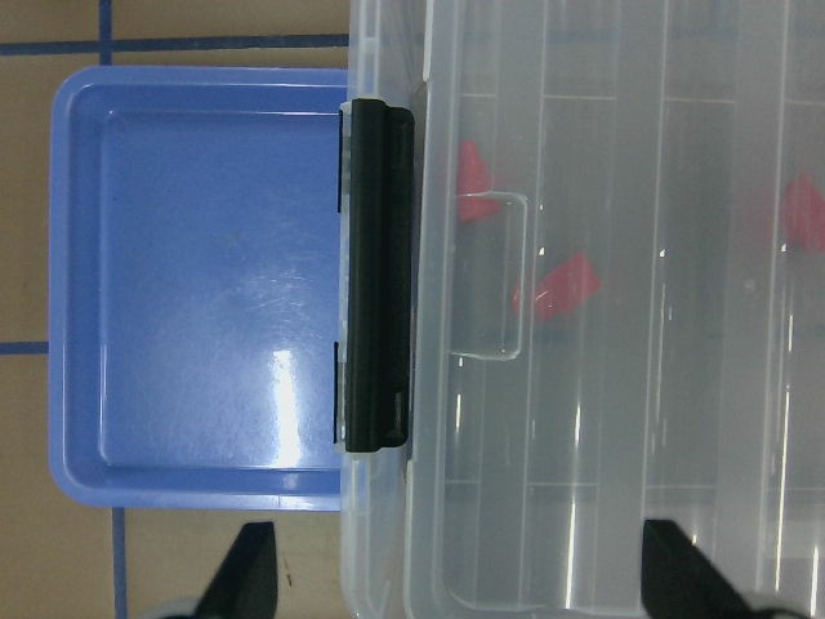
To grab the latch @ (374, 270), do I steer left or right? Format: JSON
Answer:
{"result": "left"}
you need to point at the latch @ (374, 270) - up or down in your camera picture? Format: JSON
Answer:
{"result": "up"}
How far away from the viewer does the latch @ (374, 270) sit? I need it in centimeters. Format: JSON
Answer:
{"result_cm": 29.7}
